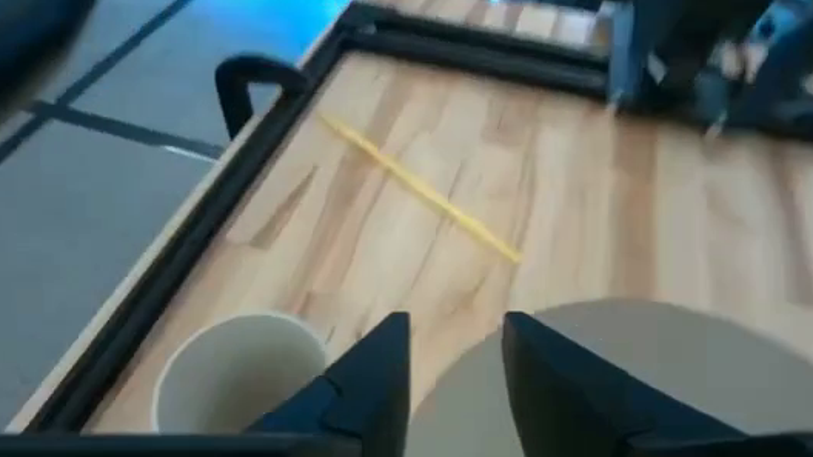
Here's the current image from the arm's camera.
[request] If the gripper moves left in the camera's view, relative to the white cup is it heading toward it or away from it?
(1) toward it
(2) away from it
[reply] 1
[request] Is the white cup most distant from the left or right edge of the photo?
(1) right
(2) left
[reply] 1
